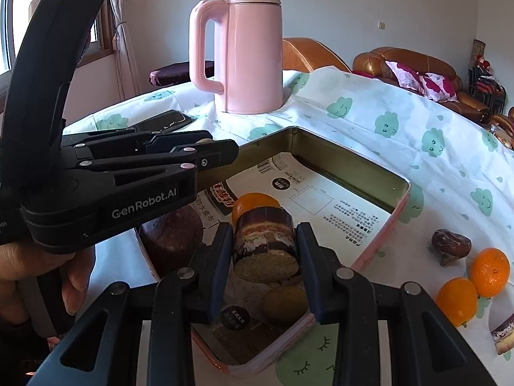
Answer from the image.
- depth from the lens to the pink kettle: 33.6 cm.
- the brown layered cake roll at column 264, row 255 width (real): 3.0 cm.
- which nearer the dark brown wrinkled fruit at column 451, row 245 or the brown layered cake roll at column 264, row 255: The brown layered cake roll.
